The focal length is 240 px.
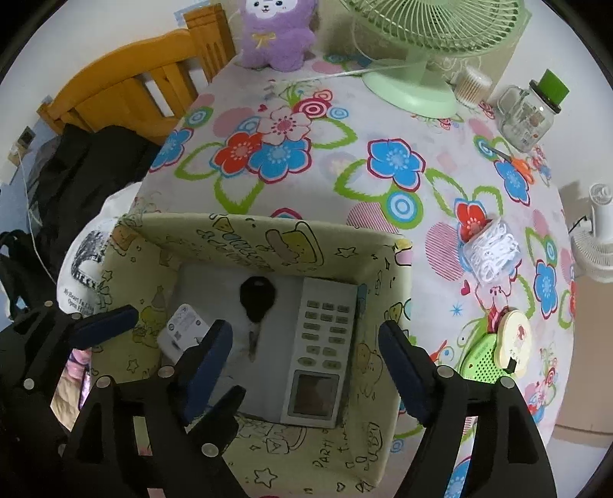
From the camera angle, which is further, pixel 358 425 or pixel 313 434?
pixel 313 434

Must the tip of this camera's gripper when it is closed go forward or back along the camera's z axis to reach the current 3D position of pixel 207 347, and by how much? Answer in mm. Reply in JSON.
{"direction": "back", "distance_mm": 40}

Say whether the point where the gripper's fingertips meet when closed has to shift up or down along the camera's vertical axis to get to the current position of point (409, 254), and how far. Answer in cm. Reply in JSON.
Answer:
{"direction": "up", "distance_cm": 4.1}

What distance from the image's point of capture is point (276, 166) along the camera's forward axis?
0.249m

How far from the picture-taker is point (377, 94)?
0.287 m

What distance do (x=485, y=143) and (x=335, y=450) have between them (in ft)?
1.467

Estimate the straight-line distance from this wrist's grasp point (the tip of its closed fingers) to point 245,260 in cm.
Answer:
7.1

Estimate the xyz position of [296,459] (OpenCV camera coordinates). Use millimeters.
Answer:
(-5, 120, 107)

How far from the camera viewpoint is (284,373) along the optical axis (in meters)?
0.187

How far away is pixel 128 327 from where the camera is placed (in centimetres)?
12.6

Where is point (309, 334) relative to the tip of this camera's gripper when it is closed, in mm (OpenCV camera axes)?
(3, 18, 44)

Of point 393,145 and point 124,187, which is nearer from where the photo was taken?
point 393,145

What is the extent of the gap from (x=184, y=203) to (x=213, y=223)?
0.150 meters

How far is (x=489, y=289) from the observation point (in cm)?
20.5

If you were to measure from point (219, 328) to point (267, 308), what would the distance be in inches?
3.85

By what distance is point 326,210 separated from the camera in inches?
9.15

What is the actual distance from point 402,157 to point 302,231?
0.679ft

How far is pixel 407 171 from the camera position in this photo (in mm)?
245

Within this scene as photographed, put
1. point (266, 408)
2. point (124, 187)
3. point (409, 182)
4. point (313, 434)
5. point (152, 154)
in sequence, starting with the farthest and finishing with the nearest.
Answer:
point (152, 154) > point (124, 187) > point (409, 182) > point (266, 408) > point (313, 434)

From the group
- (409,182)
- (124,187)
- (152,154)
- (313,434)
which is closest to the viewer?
(313,434)

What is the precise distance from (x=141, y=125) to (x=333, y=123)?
0.699 metres

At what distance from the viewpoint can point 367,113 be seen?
10.76 inches

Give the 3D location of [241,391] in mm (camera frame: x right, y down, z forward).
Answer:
(-33, 67, 107)

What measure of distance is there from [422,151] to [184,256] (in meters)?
0.300

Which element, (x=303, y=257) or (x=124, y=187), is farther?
(x=124, y=187)

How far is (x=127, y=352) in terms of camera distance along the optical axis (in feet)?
0.439

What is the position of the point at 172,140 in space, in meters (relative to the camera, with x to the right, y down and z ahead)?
(-0.192, -0.178, 0.273)
